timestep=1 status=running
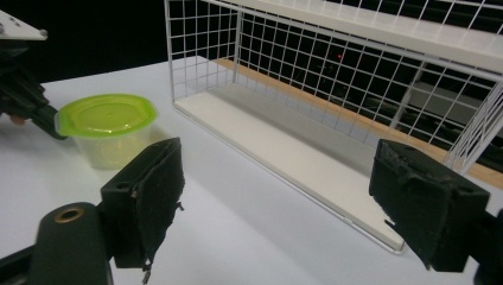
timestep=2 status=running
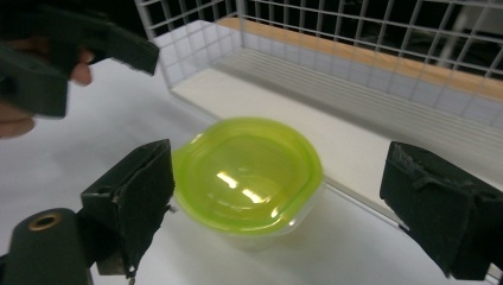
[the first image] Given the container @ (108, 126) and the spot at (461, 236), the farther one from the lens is the container @ (108, 126).
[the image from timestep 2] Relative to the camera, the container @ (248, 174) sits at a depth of 20 centimetres.
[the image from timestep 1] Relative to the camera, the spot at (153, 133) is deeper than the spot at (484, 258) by 33 centimetres.
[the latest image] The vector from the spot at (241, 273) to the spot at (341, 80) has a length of 26 centimetres.
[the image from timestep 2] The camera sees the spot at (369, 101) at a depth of 30 centimetres.
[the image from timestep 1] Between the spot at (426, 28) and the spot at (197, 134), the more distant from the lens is the spot at (197, 134).
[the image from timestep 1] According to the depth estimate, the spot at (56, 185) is 29 centimetres from the camera.
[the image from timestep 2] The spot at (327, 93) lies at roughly 32 centimetres from the camera.
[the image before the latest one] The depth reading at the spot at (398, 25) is 25 centimetres.
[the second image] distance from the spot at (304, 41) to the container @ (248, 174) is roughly 39 centimetres
